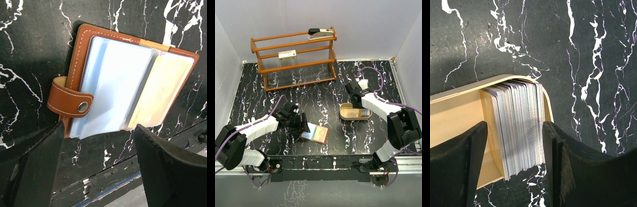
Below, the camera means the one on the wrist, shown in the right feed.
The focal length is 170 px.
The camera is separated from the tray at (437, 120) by 6.9 in.
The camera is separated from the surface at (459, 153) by 3.3 in.
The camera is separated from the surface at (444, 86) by 6.9 in.
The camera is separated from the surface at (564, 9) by 8.3 in.
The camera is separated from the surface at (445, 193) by 2.6 in.
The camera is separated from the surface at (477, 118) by 7.6 in.
